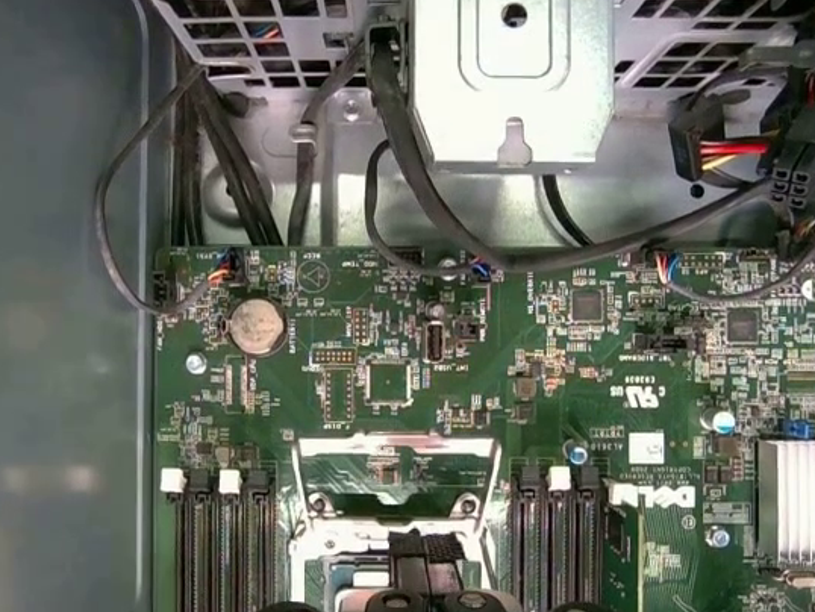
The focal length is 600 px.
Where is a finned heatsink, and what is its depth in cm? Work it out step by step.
Location: (809, 480)
Edge pixels: (810, 441), (810, 561)
Size in the image = 561 - 441 = 120 px
Real size ≈ 4.3 cm
Distance from the camera = focal length × real size / size in the image = 600 × 4.3 / 120 = 21.5 cm
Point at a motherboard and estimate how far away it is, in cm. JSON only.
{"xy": [641, 450], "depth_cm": 22.2}
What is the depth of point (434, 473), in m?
0.22
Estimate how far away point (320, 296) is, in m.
0.23
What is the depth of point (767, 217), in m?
0.24
